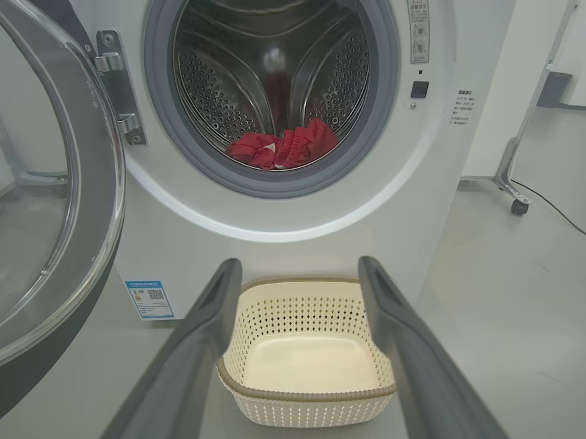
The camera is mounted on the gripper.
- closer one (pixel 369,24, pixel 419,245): pixel 369,24
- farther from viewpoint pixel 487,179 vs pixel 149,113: pixel 487,179
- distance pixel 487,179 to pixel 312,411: 1121 mm
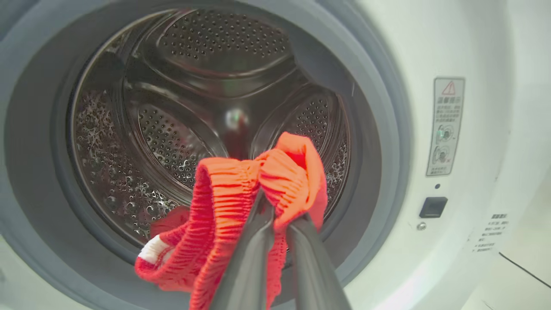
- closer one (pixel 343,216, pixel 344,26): pixel 344,26
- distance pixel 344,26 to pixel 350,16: 6 mm
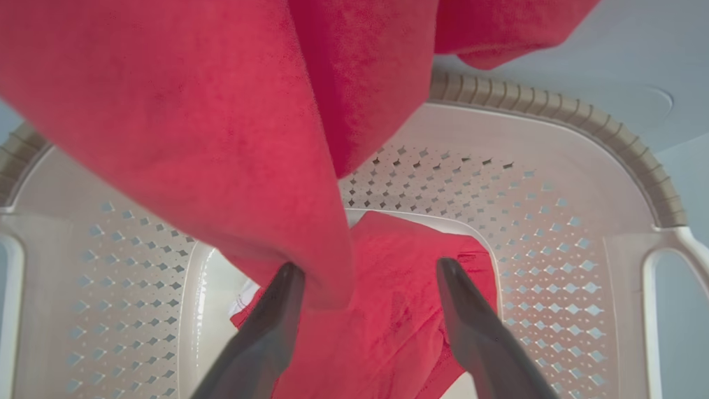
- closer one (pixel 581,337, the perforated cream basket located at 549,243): pixel 581,337
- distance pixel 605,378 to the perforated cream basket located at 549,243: 65 mm
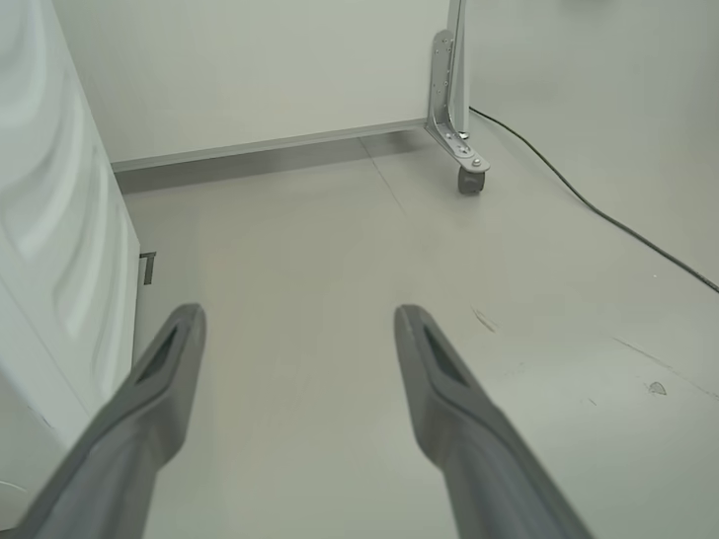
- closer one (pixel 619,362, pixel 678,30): pixel 619,362
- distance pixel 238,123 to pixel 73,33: 283 mm
